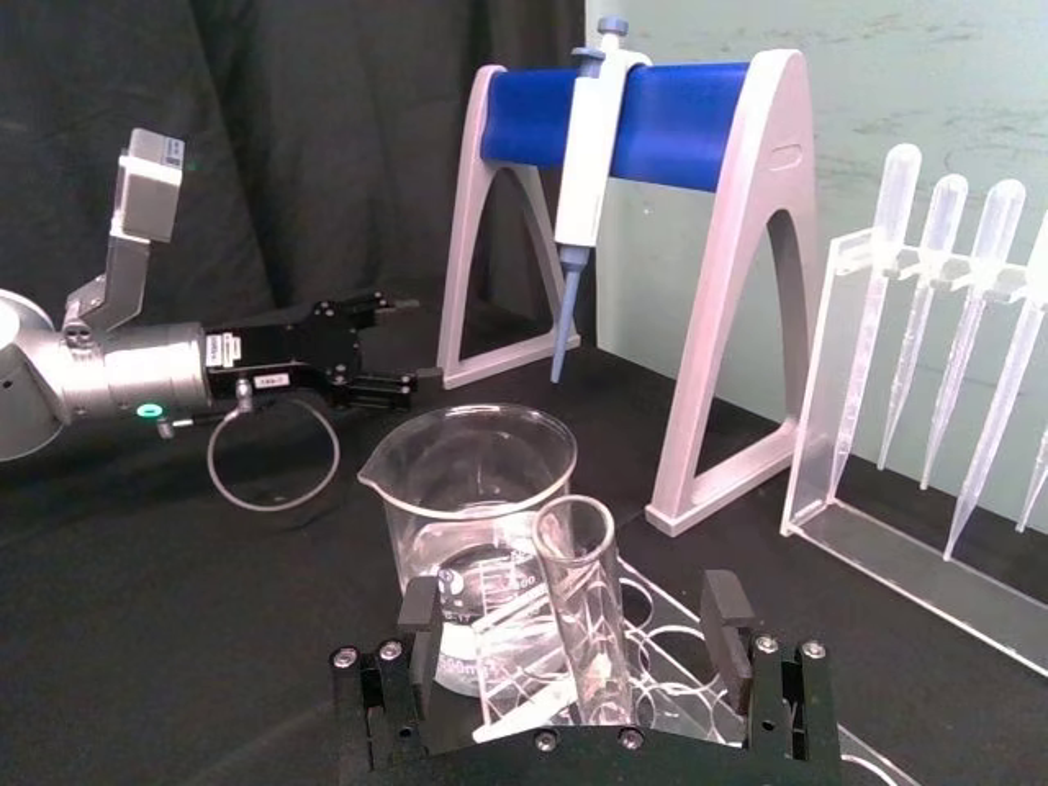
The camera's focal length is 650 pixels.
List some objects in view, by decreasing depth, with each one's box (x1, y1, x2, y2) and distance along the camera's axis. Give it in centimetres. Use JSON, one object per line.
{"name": "blue and white pipette", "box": [552, 16, 652, 383], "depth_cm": 39.6}
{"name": "glass beaker", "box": [359, 404, 576, 696], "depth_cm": 34.9}
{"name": "clear test tube rack", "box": [781, 229, 1048, 676], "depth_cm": 34.0}
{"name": "blue pipette stand", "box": [437, 51, 824, 535], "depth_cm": 33.6}
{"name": "clear plastic pipette", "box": [830, 144, 922, 495], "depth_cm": 29.9}
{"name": "clear plastic pipette", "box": [878, 174, 968, 470], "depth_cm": 28.6}
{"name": "clear plastic pipette", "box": [920, 180, 1025, 490], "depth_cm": 27.7}

